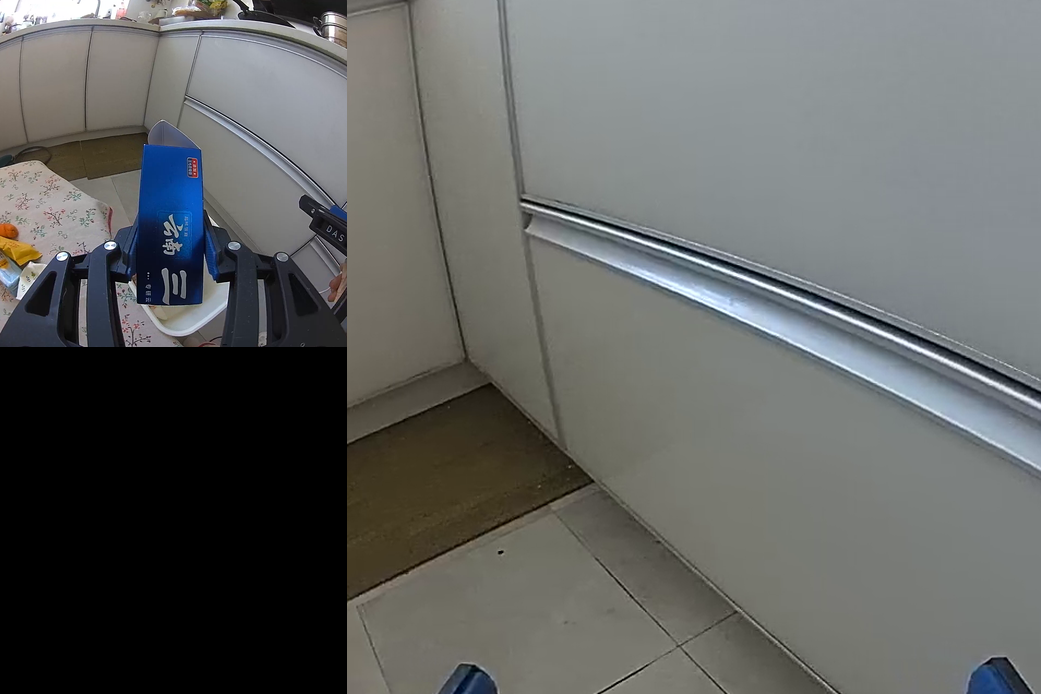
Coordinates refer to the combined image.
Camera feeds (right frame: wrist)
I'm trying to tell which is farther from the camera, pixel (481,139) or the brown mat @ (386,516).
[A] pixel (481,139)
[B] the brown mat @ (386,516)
[B]
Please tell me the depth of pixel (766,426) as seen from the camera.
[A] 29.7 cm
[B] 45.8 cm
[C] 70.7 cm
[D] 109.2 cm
[B]
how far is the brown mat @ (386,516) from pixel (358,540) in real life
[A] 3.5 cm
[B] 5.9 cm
[B]
